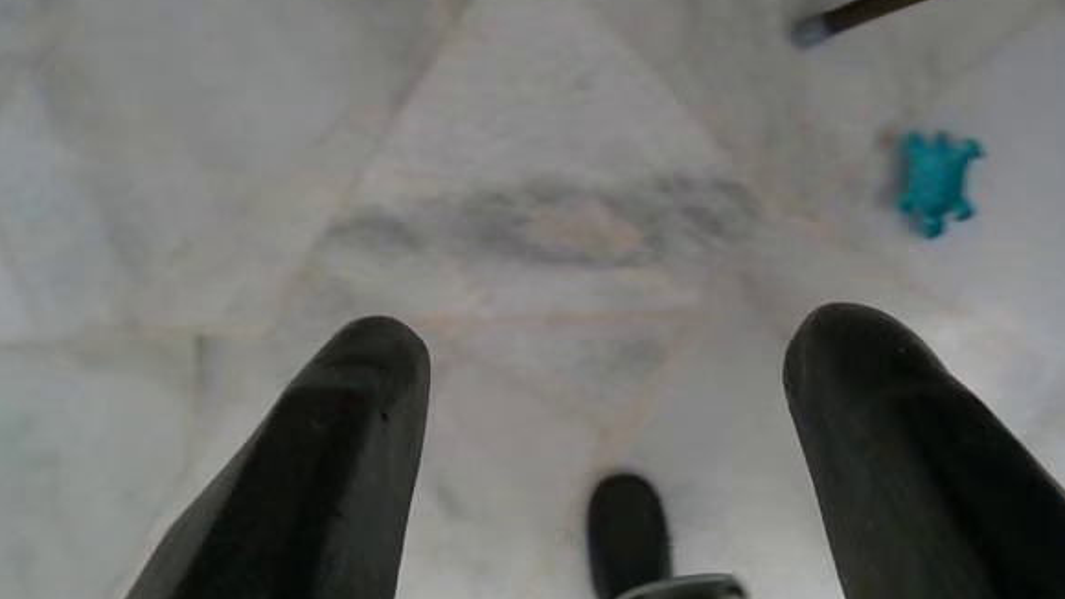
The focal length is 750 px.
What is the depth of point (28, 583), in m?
0.656
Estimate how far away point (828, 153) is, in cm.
65.5
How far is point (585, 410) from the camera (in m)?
0.648
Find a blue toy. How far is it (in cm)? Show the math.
Position in the image: (937, 162)
Edges: (937, 236), (943, 133)
Apparent size = sqrt((943 - 937)^2 + (236 - 133)^2) = 103 px
Physical size: about 9.0 cm
Depth = focal length * physical size / apparent size = 750 * 9.0 / 103 = 65.5 cm
